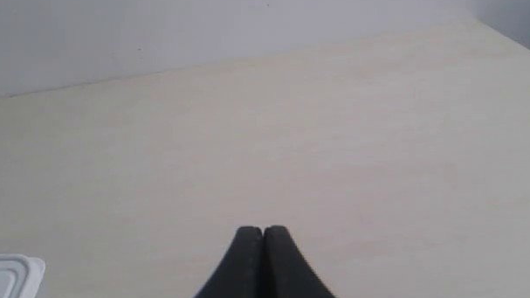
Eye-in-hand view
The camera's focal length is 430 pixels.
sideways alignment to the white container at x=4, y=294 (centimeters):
left: 16
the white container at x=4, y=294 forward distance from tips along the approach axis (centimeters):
12
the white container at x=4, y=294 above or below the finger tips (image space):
below
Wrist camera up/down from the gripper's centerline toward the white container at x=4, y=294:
down
